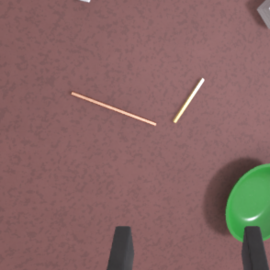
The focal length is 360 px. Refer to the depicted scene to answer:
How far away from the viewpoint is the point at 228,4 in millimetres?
284

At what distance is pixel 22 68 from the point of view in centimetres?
25.1

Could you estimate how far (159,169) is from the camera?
305mm

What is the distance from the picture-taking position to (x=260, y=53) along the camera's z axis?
0.30 metres

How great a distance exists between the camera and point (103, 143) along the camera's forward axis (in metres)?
0.28

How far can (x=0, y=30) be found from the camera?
0.24 m

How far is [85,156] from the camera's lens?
0.28 metres
